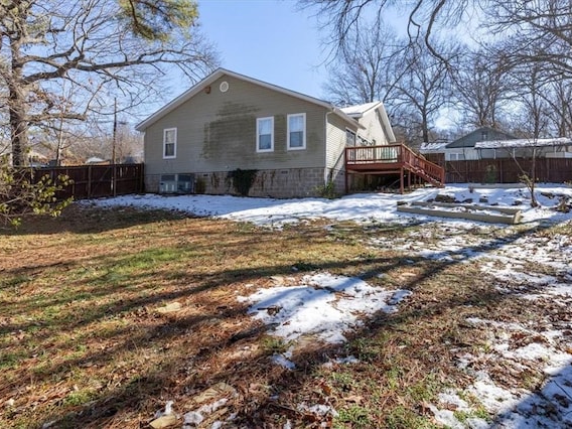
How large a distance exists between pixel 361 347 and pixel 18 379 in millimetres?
2359

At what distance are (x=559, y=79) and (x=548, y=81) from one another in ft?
2.08

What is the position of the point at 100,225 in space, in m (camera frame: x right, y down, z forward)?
(-5.09, 0.29, 10.01)

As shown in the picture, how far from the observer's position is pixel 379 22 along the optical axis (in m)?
7.91

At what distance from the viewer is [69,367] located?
8.30 feet

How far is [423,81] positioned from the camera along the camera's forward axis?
9356mm

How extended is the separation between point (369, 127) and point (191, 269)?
642 inches

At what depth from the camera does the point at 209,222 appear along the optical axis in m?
9.94

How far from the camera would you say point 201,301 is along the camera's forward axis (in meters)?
3.73

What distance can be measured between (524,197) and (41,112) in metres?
13.7

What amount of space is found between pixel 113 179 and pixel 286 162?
8.12 m

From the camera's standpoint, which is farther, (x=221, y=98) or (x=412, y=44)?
(x=221, y=98)

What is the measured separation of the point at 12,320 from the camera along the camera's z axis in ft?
11.0

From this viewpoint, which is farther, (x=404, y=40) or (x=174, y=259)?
(x=404, y=40)

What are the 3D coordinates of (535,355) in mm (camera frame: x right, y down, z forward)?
(1856, 1053, 2671)

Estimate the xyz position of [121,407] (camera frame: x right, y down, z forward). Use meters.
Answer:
(-0.94, 1.10, 2.09)

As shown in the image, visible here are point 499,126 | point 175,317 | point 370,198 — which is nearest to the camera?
point 175,317

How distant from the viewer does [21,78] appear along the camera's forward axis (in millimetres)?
5166

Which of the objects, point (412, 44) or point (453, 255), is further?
point (412, 44)

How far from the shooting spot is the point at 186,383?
2.31m

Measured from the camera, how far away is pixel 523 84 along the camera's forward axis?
10.5m

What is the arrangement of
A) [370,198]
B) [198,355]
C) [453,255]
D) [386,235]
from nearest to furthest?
[198,355]
[453,255]
[386,235]
[370,198]

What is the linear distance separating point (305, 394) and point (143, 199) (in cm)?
1424
